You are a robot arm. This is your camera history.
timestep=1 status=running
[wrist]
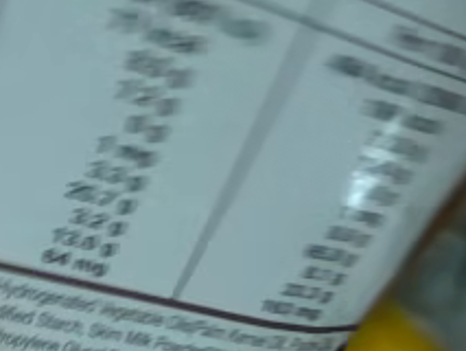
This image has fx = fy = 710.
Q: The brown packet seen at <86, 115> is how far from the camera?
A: 6.3 cm
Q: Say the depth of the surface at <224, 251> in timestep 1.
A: 7.1 cm
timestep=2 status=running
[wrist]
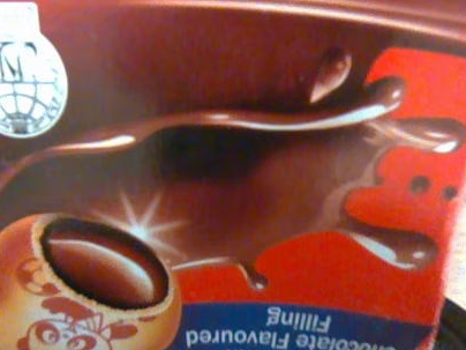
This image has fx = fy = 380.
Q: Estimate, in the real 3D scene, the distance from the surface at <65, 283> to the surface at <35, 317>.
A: 0.8 cm
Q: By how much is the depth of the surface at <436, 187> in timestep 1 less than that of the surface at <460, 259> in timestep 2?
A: 8.8 cm
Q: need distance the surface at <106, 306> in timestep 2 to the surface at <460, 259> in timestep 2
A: 15.5 cm
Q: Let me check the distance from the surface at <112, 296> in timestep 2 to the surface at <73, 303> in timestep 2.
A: 0.6 cm
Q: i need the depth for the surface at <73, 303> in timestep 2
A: 5.6 cm
